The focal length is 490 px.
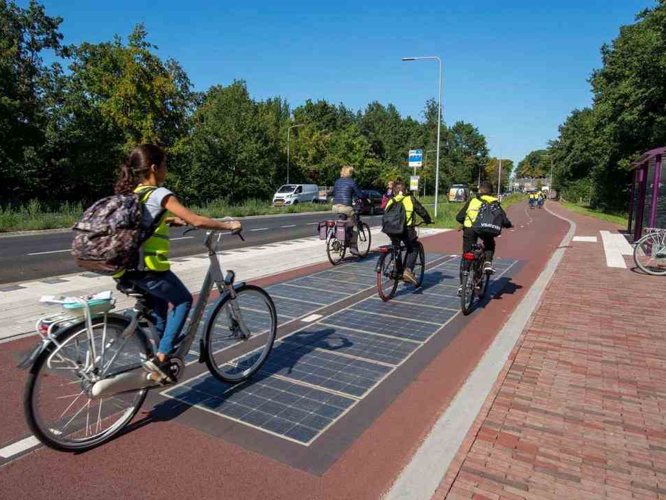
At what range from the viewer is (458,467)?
2890 millimetres

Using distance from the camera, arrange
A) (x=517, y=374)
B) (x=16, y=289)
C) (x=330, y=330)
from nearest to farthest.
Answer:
1. (x=517, y=374)
2. (x=330, y=330)
3. (x=16, y=289)

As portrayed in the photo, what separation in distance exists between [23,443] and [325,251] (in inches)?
383

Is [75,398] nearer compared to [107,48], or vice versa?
[75,398]

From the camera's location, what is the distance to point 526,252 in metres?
13.1

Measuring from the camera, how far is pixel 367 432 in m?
3.26

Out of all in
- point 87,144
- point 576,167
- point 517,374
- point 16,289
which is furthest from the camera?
point 576,167

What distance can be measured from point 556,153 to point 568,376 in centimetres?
8483

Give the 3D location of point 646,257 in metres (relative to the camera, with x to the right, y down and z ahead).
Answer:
(6.10, 0.14, 9.97)

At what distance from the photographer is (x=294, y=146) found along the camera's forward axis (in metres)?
52.2

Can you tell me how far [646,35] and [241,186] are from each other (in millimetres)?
27387

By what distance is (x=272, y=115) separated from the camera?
163 ft

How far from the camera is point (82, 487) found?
254 cm

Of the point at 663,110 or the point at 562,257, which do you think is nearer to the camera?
the point at 562,257

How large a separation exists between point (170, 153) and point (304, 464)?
31375 mm

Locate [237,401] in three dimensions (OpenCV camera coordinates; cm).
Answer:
(-72, 114, 363)

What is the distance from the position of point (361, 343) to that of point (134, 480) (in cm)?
284

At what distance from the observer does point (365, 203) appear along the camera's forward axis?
1231 inches

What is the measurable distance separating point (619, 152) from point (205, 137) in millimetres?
29913

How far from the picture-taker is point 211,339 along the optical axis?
3587 millimetres

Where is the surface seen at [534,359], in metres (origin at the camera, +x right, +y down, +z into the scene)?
(1.90, 1.04, 4.77)

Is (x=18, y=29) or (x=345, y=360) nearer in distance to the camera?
(x=345, y=360)

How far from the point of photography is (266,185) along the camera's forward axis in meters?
40.6
